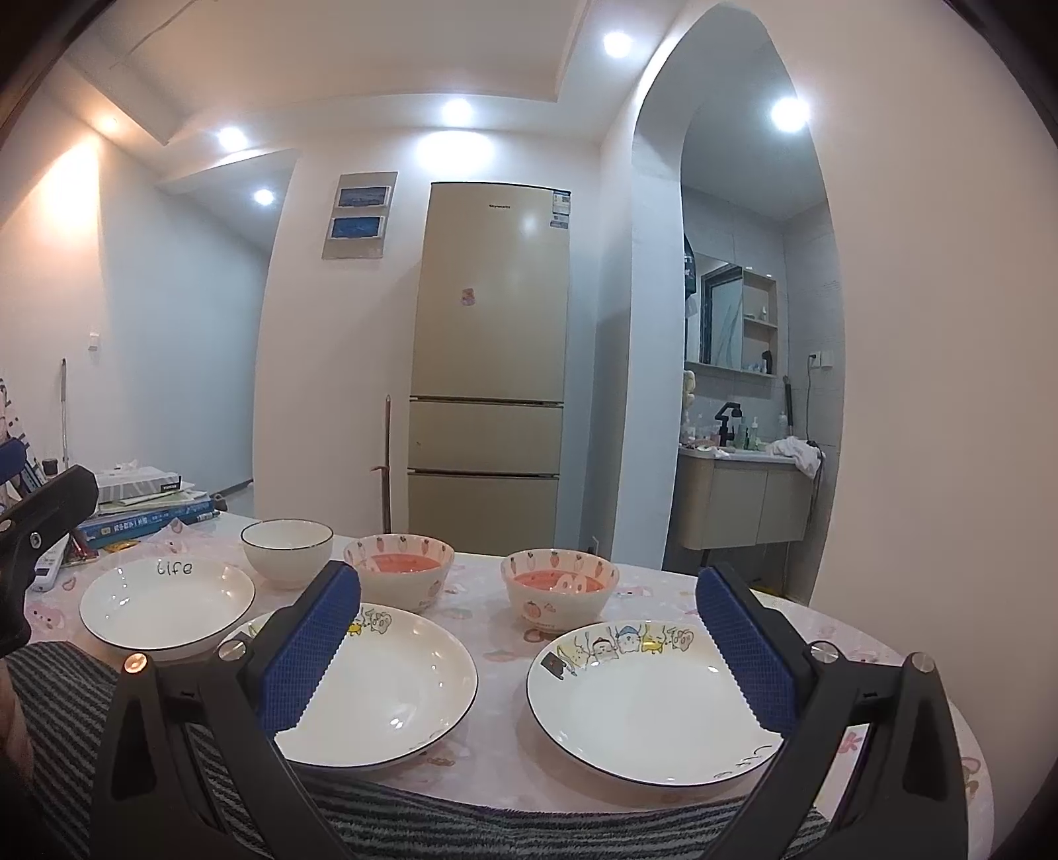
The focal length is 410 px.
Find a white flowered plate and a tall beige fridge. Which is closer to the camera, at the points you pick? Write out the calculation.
White flowered plate: pixel (645, 700), depth ≈ 26.6 cm
Tall beige fridge: pixel (494, 285), depth ≈ 130.9 cm
Compare the depths: 26.6 < 130.9
Closer to the camera: white flowered plate
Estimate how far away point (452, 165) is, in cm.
170.7
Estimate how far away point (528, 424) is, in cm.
137.0
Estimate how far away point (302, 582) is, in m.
0.384
